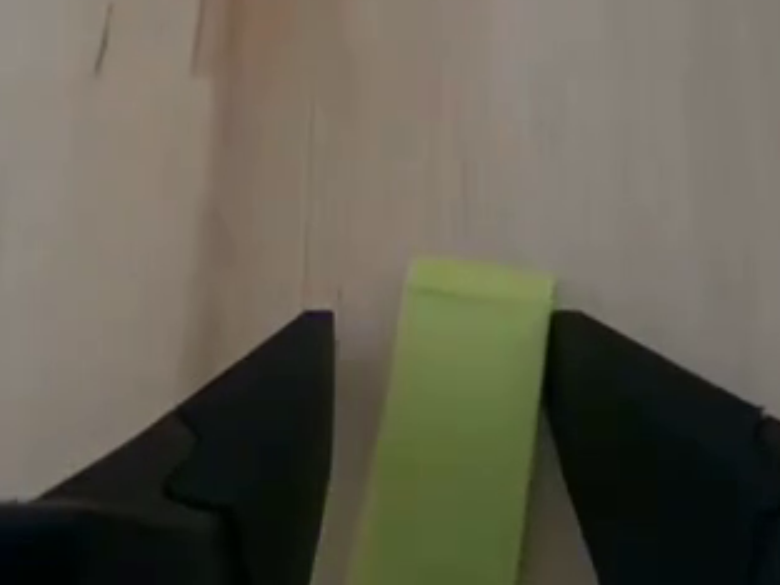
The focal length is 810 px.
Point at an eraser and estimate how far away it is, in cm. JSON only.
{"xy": [448, 448], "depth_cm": 9.7}
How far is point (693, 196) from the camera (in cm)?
10.7
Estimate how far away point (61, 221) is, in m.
0.117
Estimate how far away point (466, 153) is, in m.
0.113
